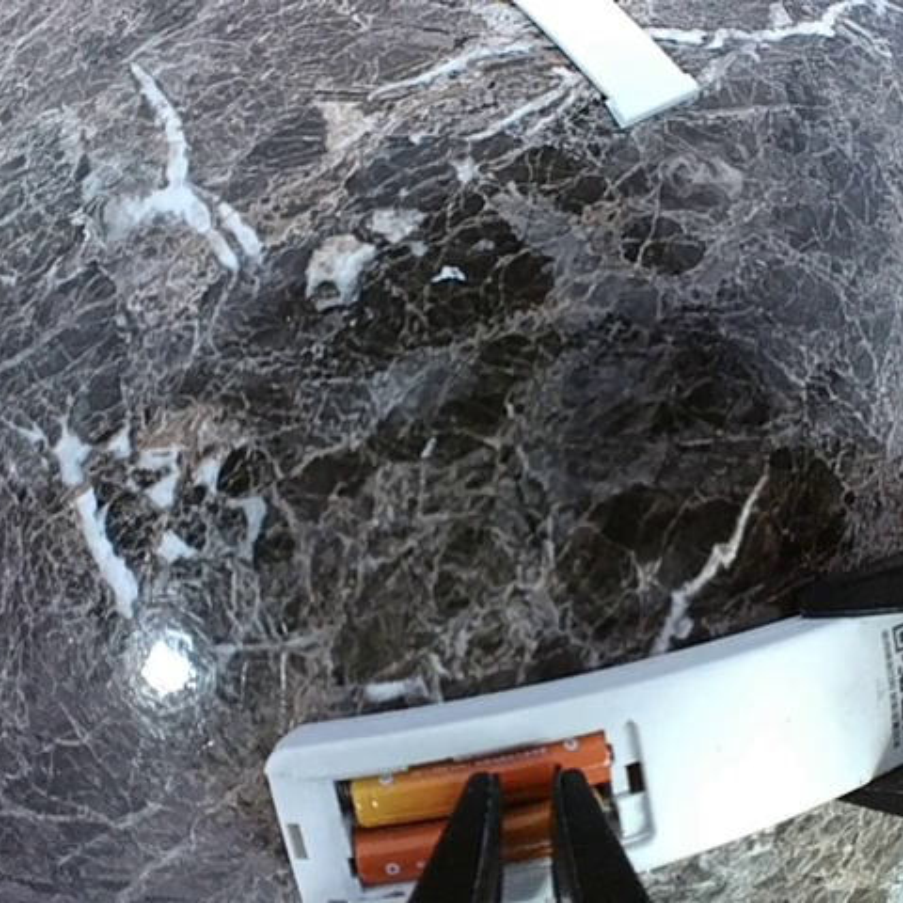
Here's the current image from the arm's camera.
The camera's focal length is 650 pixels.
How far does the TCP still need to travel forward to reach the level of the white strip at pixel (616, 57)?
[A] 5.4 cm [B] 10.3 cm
[B] 10.3 cm
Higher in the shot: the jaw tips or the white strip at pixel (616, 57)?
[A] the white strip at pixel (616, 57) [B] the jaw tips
[A] the white strip at pixel (616, 57)
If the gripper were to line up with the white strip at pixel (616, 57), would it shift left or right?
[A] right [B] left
[A] right
